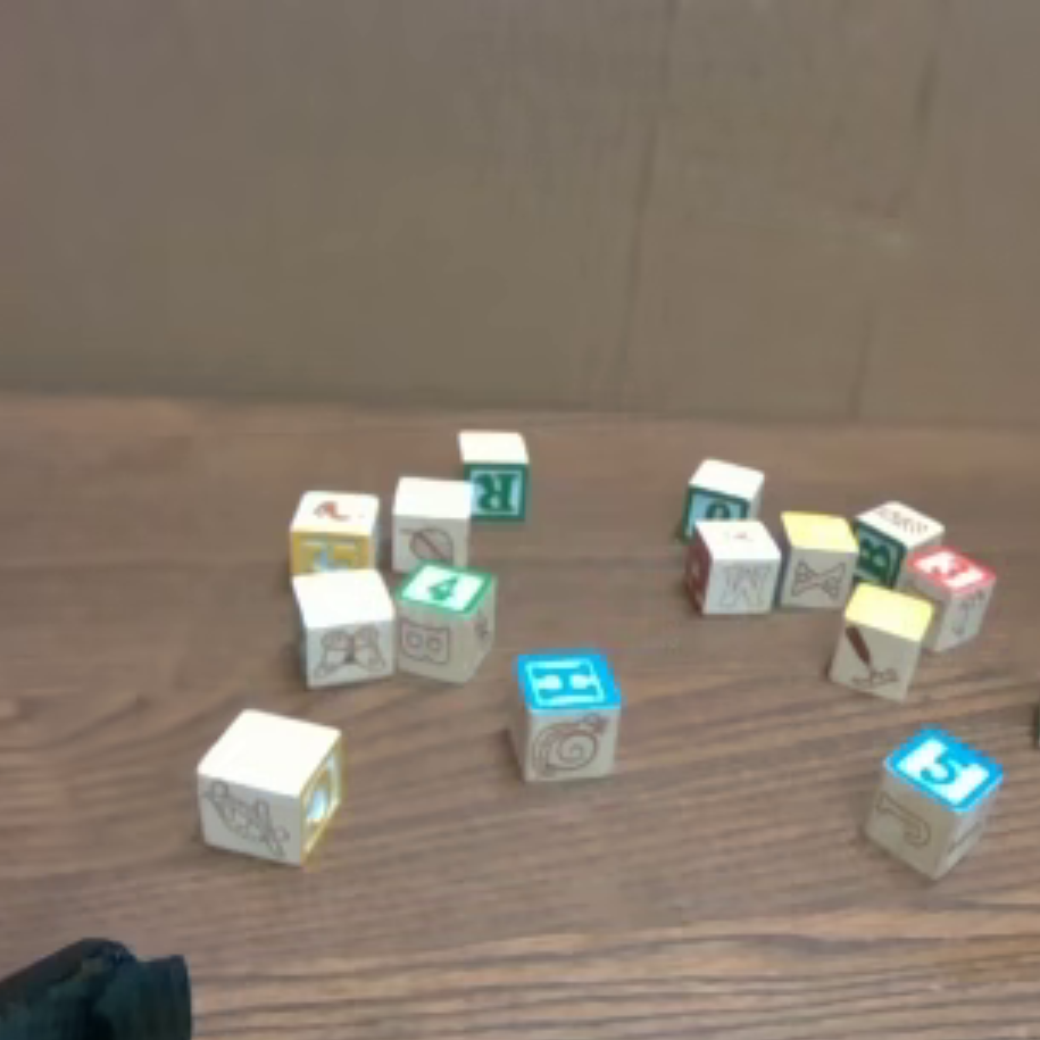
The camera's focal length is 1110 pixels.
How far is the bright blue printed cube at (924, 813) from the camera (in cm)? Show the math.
Physical span ≈ 4.2 cm
Endpoints: (900, 857), (963, 744)
Span in the image = sqrt((963 - 900)^2 + (857 - 744)^2) = 129 px
Distance from the camera = focal length * physical span / span in the image = 1110 * 4.2 / 129 = 36.1 cm
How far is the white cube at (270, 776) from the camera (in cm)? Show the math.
Physical span ≈ 4.0 cm
Endpoints: (254, 853), (284, 717)
Span in the image = sqrt((284 - 254)^2 + (853 - 717)^2) = 139 px
Distance from the camera = focal length * physical span / span in the image = 1110 * 4.0 / 139 = 31.9 cm
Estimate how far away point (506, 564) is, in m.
0.483
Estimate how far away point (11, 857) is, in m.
0.310
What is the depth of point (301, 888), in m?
0.316
